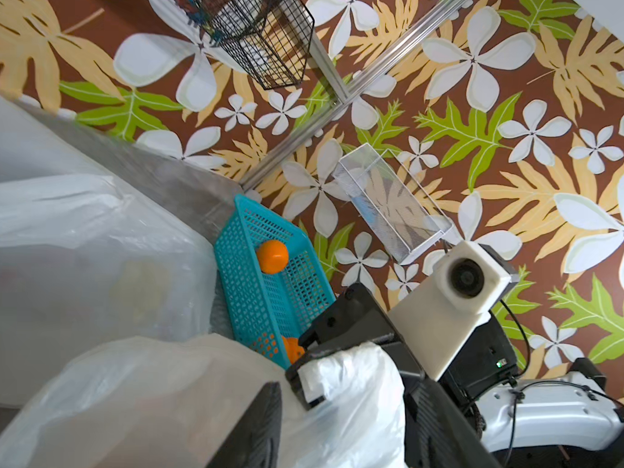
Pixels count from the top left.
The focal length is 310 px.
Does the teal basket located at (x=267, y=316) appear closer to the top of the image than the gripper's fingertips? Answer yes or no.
Yes.
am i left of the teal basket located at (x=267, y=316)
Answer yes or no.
no
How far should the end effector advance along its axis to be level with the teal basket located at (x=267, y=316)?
Roughly 289 mm ahead of the tips.
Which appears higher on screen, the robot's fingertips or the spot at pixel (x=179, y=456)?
The robot's fingertips are higher in the picture.
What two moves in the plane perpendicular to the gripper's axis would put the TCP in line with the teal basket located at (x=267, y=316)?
Move 122 mm to the left and 230 mm down.
